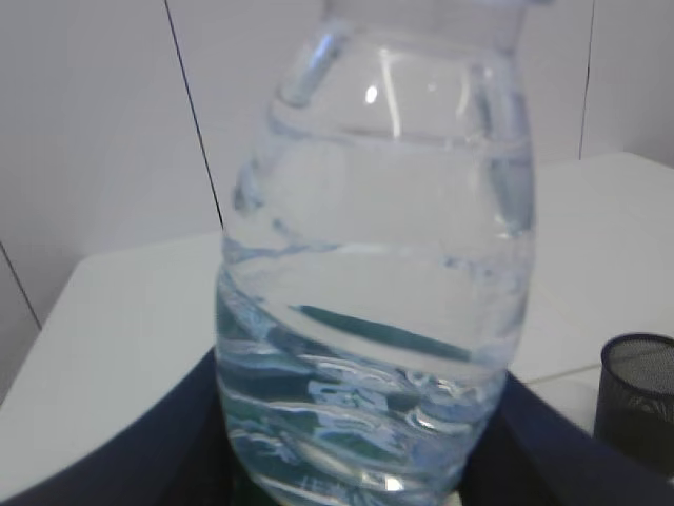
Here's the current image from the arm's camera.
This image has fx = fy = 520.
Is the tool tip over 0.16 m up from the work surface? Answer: yes
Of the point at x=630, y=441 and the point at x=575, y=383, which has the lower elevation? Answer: point at x=575, y=383
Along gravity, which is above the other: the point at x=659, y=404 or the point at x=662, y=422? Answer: point at x=659, y=404
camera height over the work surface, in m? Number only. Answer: 0.428
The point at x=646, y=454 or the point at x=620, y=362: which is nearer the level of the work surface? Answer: point at x=646, y=454
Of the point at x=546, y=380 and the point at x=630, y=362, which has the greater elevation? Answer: point at x=630, y=362
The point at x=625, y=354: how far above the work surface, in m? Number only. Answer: 0.085
